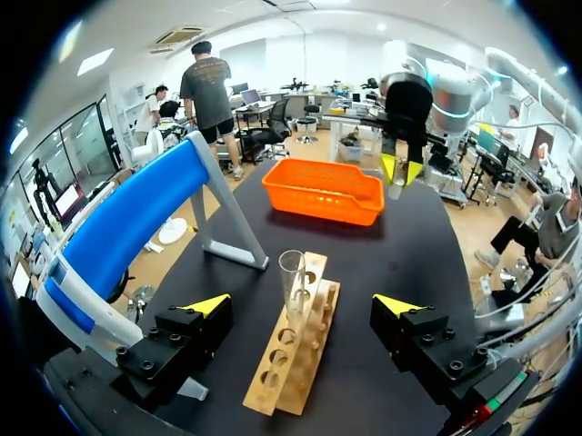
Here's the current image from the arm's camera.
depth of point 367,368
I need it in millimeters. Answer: Approximately 232 millimeters
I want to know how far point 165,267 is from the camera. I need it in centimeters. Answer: Approximately 131.3 centimeters
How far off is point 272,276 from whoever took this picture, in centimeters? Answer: Approximately 36.8 centimeters
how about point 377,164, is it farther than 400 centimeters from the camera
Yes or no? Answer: No
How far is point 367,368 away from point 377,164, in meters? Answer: Approximately 2.555 meters
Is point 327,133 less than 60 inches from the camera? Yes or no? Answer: No
